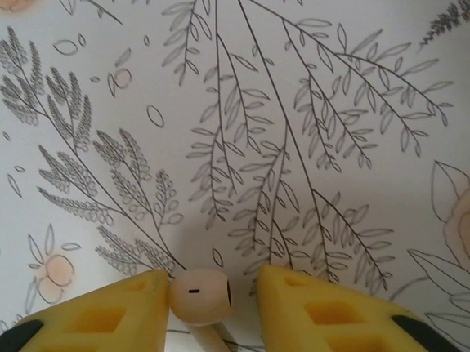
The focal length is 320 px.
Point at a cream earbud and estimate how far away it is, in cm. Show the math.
Location: (200, 294)
Edge pixels: (174, 314), (231, 312)
Span in the image = √((231 - 174)² + (314 - 312)²) = 57 px
Physical span ≈ 1.5 cm
Distance = focal length × physical span / span in the image = 320 × 1.5 / 57 = 8.4 cm
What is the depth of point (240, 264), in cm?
9.5
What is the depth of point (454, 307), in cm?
8.4
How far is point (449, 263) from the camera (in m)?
0.084
